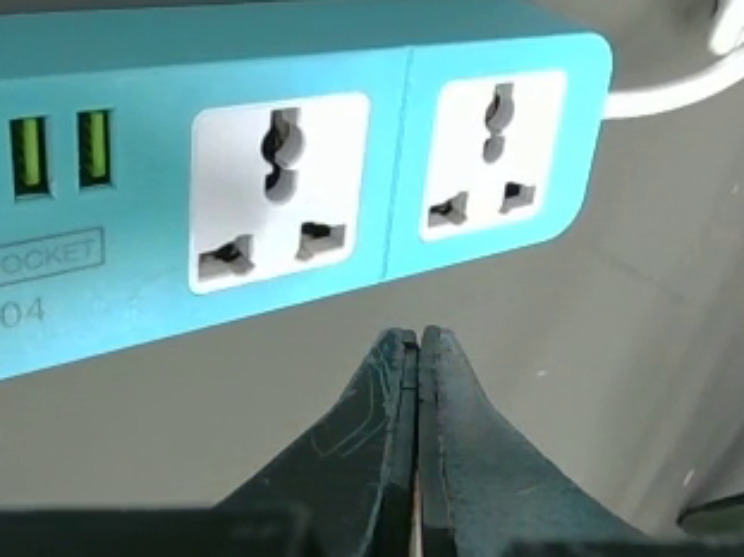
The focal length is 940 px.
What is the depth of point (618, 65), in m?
0.254
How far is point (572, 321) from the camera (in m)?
0.295
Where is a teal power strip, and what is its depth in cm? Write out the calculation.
Position in the image: (149, 194)
Opposite edges: (149, 10), (165, 337)
Size in the image = √((165 - 149)² + (337 - 10)²) = 327 px
Actual size ≈ 5.7 cm
Distance = focal length × actual size / size in the image = 940 × 5.7 / 327 = 16.4 cm
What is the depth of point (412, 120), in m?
0.176
